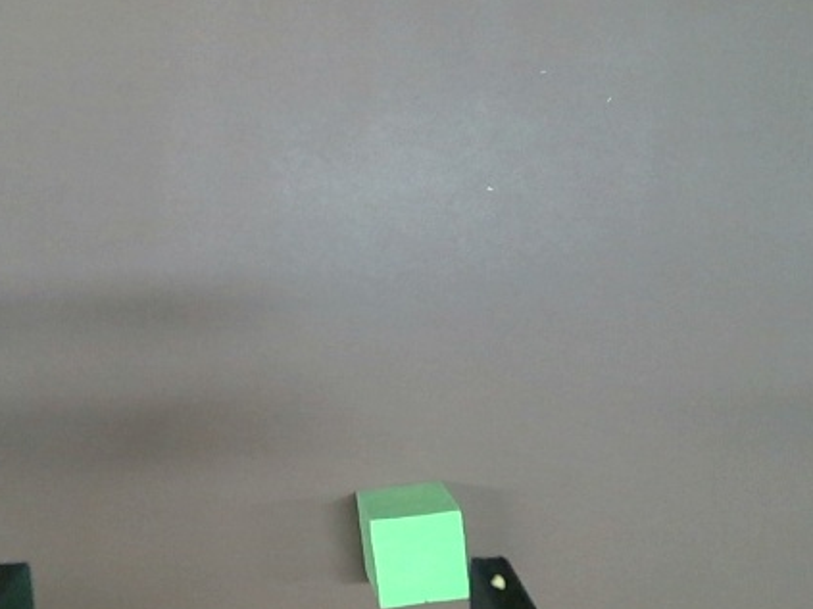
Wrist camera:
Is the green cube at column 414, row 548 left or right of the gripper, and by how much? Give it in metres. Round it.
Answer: Looks like 0.08 m to the right.
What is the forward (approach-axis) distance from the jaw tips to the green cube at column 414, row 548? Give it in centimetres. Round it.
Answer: Something like 30 cm.
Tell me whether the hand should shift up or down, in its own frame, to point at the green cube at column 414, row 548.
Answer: Move down.
